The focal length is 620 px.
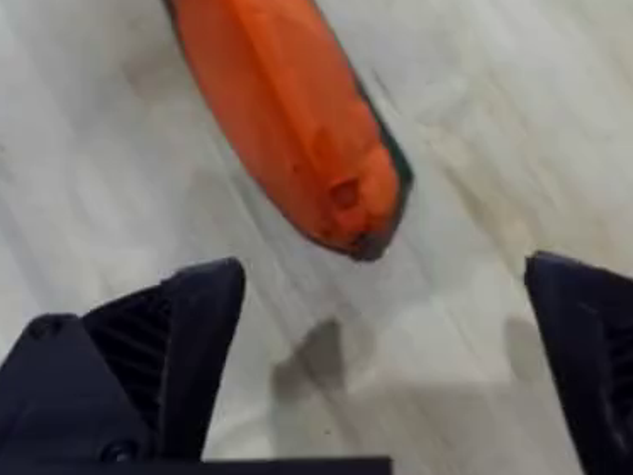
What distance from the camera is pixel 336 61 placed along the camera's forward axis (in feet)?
1.09

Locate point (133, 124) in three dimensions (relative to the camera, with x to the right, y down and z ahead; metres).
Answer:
(-0.114, -0.071, 0.405)

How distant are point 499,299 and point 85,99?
0.946 feet

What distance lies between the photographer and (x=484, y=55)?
39.2cm

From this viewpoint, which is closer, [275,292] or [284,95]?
[284,95]

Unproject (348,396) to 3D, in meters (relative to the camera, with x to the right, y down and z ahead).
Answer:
(0.019, 0.093, 0.365)

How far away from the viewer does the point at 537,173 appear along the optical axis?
0.38m

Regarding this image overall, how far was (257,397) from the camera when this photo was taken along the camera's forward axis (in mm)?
370

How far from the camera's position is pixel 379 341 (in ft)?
1.21

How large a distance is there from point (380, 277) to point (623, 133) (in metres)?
0.18

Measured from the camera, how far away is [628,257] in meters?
0.36

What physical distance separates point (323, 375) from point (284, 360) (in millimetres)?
25

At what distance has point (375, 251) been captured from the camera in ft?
1.24

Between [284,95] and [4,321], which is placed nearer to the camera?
[284,95]

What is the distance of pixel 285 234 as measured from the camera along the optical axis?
384mm

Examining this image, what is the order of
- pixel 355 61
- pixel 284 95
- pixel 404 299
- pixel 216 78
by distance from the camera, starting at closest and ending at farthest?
pixel 284 95 < pixel 216 78 < pixel 404 299 < pixel 355 61

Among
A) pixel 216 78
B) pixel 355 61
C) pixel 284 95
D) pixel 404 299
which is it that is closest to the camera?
pixel 284 95

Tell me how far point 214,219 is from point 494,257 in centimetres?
17.3

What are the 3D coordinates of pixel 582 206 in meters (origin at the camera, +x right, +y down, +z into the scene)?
(0.165, -0.019, 0.370)

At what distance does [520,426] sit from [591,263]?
0.350ft

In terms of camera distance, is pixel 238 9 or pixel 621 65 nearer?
pixel 238 9

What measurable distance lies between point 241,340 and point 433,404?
119 mm

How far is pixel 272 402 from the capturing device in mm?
369
